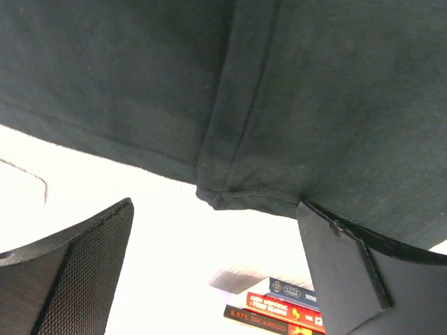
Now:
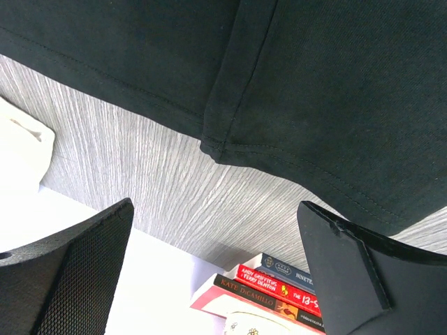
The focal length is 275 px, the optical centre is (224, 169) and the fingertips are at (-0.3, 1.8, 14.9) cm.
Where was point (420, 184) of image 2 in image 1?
[425, 218]
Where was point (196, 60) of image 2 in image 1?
[184, 115]
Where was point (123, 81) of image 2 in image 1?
[110, 136]
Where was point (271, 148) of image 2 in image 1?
[269, 190]
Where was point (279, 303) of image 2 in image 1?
[291, 328]
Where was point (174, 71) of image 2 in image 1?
[162, 125]
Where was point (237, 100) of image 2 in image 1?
[231, 155]
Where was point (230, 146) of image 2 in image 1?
[227, 194]
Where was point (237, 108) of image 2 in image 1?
[231, 161]
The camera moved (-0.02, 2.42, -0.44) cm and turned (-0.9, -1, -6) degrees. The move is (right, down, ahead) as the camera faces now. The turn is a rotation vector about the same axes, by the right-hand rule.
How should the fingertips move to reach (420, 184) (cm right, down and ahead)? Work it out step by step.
Match in image 1: (425, 218)
Lens distortion: small
With the camera's turn undone = (425, 218) rotated by (0.9, 1, 6) degrees = (426, 235)
Disparity in y = 235 - 184 = 51 px
Pixels from centre = 235 - 169 = 66 px
Depth = (focal length * move down - pixels from centre * move ahead) / disparity = (275 * 2.42 - 66 * (-0.44)) / 51 = (665.5 - (-29.04)) / 51 = 694.54 / 51 = 13.6 cm
Right of the camera = (x - centre x) * depth / focal length = (420 - 224) * 13.6 / 275 = 9.7 cm
Down from the camera = (y - centre y) * depth / focal length = (184 - 169) * 13.6 / 275 = 0.7 cm
From the fingertips = (right, down, depth) - fingertips = (9.7, 0.7, 13.6) - (-0.3, 1.8, 14.9) = (10.0, -1.1, -1.3) cm
Between the fingers? no
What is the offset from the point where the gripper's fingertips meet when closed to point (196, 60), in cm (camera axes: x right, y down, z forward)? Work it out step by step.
Match in image 1: (184, 115)
Lens distortion: small
With the camera's turn undone = (184, 115) rotated by (0.9, 1, 6) degrees = (195, 107)
Disparity in y = 107 - 60 = 47 px
Pixels from centre = 107 - 169 = -62 px
Depth = (focal length * move down - pixels from centre * move ahead) / disparity = (275 * 2.42 - (-62) * (-0.44)) / 47 = (665.5 - 27.28) / 47 = 638.22 / 47 = 13.6 cm
Right of the camera = (x - centre x) * depth / focal length = (196 - 224) * 13.6 / 275 = -1.4 cm
Down from the camera = (y - centre y) * depth / focal length = (60 - 169) * 13.6 / 275 = -5.4 cm
From the fingertips = (right, down, depth) - fingertips = (-1.4, -5.4, 13.6) - (-0.3, 1.8, 14.9) = (-1.1, -7.2, -1.3) cm
Between the fingers? no
